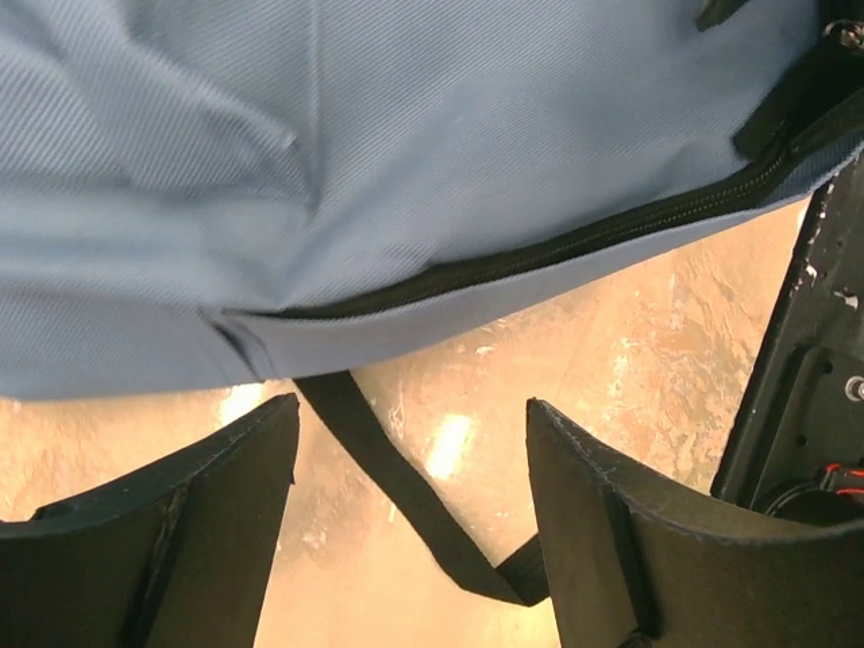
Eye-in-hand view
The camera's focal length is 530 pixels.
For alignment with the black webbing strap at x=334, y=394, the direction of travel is left.
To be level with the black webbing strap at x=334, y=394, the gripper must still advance 6.0 cm.
